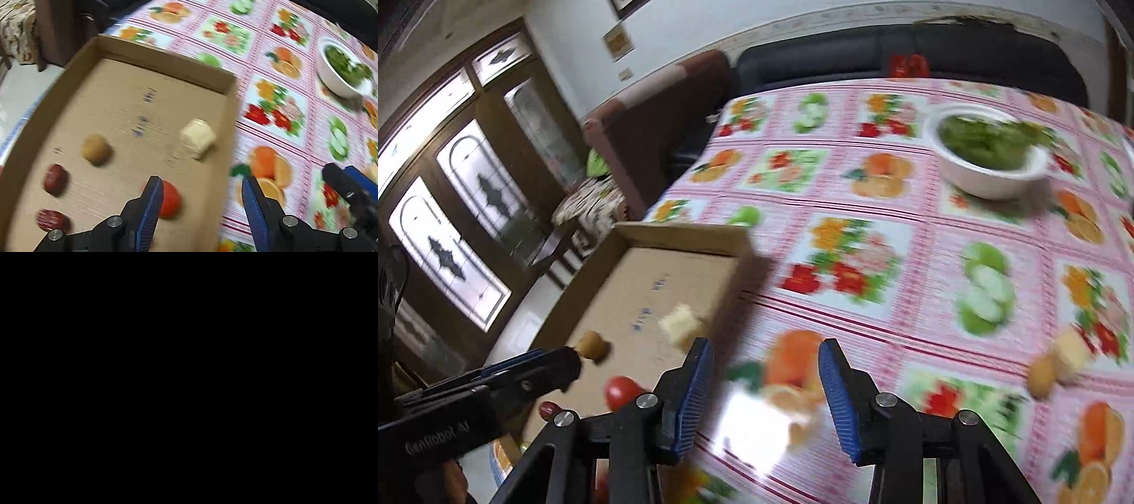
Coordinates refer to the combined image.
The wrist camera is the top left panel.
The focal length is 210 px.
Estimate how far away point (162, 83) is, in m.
0.272
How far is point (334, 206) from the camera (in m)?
0.231
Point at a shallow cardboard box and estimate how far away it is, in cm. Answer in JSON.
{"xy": [103, 50], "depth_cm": 26.5}
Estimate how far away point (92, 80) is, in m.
0.250
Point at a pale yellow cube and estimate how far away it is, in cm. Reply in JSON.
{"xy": [197, 137], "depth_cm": 21.3}
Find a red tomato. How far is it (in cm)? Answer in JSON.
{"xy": [170, 199], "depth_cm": 17.3}
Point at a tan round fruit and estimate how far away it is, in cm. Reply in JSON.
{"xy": [96, 149], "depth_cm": 18.2}
